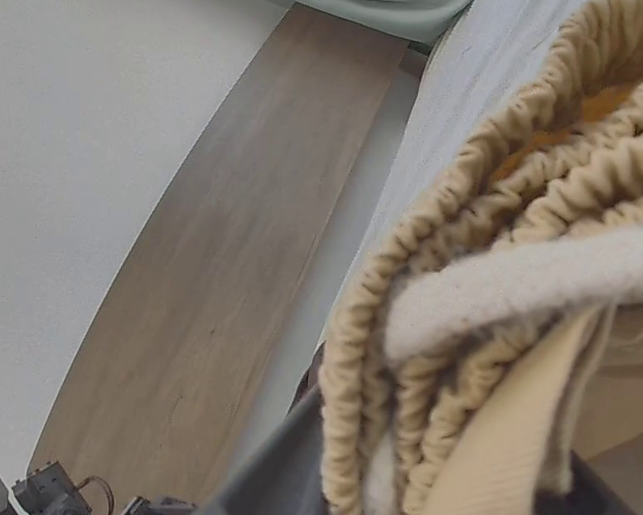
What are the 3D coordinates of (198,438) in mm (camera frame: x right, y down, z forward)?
(-266, 388, 926)

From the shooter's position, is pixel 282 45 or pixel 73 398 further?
pixel 282 45

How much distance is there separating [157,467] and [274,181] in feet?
2.301

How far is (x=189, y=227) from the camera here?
1.032m

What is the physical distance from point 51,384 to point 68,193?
0.453 metres

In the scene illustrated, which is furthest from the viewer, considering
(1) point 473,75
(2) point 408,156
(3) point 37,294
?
(3) point 37,294

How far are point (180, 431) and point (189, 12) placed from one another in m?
1.153

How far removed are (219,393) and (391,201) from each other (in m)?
0.553

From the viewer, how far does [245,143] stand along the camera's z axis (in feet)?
3.589

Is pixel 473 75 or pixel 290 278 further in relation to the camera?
pixel 290 278

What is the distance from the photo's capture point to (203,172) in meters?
1.066

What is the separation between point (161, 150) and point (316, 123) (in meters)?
0.418

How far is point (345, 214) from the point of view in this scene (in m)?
1.077

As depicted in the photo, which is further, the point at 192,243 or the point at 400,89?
the point at 400,89

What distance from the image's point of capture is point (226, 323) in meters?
0.989

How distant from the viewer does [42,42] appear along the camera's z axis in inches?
43.92

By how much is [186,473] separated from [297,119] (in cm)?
88.2

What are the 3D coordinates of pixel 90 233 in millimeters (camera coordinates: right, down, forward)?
(-567, -37, 1029)

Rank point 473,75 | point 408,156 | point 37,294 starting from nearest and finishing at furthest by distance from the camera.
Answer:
point 473,75 → point 408,156 → point 37,294

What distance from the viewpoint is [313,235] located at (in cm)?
105.2

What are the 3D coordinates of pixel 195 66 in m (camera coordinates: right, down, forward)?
(-0.382, -0.529, 1.164)

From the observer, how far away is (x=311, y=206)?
1.068 meters

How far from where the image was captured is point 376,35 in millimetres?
1211
